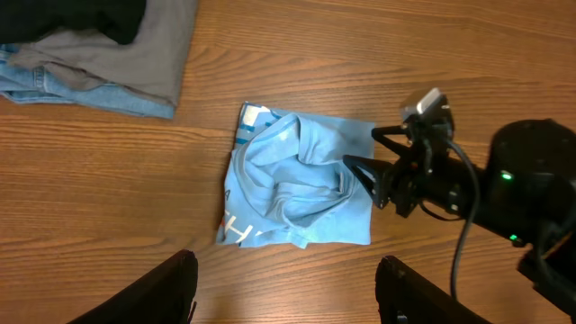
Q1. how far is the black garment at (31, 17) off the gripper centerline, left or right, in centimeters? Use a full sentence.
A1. To be in line with the black garment at (31, 17), the fingertips should slide 26.5 centimeters left.

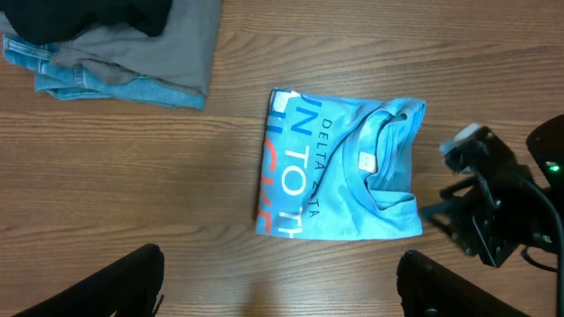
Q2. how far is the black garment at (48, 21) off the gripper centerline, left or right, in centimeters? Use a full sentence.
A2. To be in line with the black garment at (48, 21), the fingertips should slide 24.8 centimeters left.

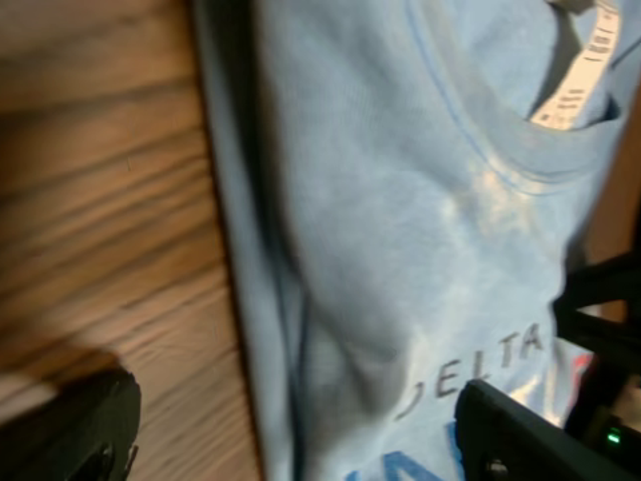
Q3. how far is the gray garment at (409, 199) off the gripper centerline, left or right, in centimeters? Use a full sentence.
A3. To be in line with the gray garment at (409, 199), the fingertips should slide 2.7 centimeters right.

